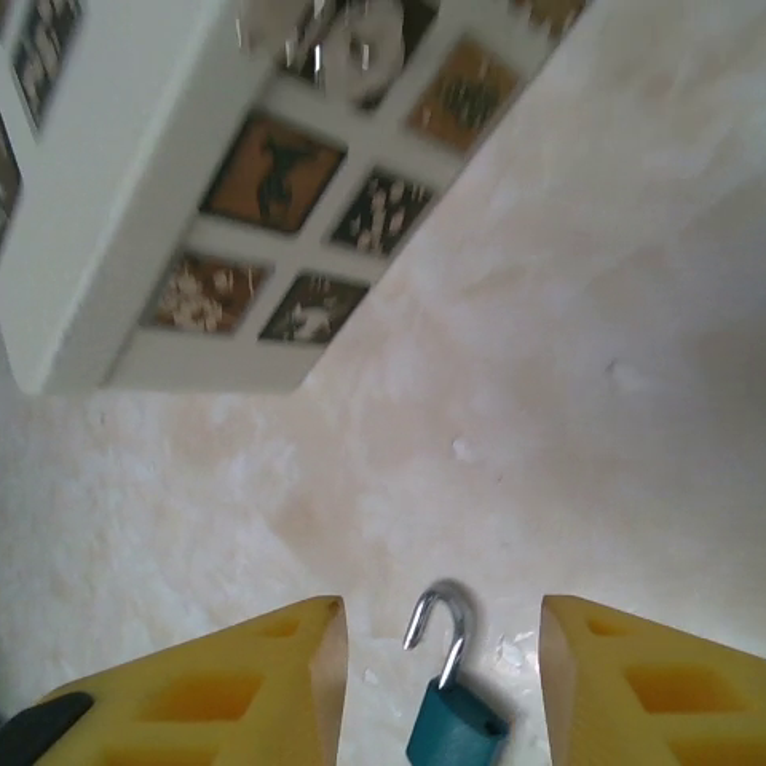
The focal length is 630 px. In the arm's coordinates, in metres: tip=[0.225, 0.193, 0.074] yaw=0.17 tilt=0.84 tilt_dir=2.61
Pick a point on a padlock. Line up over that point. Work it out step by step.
Padlock: at (455, 733)
Where the gripper would land: (630, 554)
Gap right in the picture ≈ -0.043 m
Gap up in the picture ≈ -0.049 m
Picture right, in the arm's axes = (cos(yaw), sin(yaw)) = (cos(0.17), sin(0.17)) = (0.986, 0.169)
Picture up, in the arm's axes = (-sin(yaw), cos(yaw)) = (-0.169, 0.986)
Move = gap right * picture right + gap up * picture up = -0.043 * (0.986, 0.169) + (-0.049) * (-0.169, 0.986) = (-0.034, -0.056) m
Goal = tip + move = (0.225, 0.193) + (-0.034, -0.056) = (0.191, 0.137) m
Distance to move = sqrt((-0.034)^2 + (-0.056)^2) = 0.066 m
Already lined up (within 0.02 m)? 0.066 >= 0.02, so no
